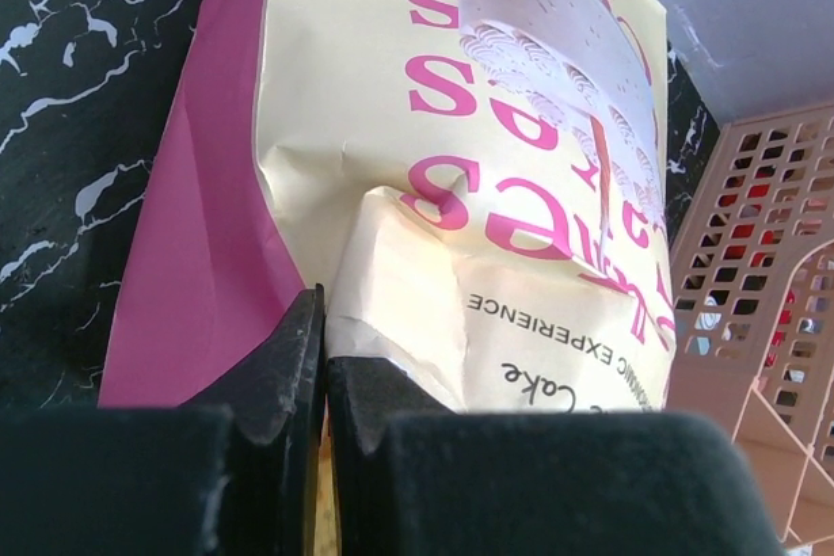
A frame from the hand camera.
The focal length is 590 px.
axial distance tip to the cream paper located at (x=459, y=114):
3 centimetres
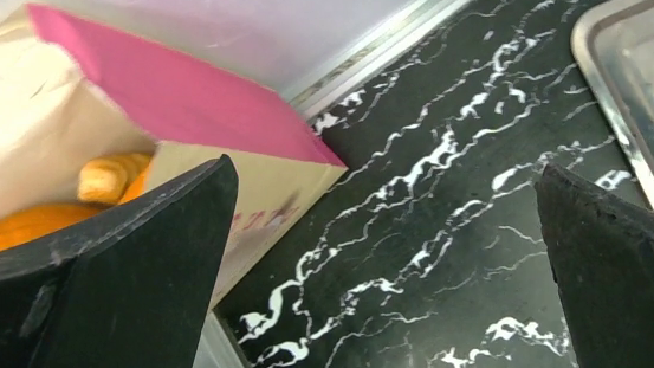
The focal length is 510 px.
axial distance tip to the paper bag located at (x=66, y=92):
12 centimetres
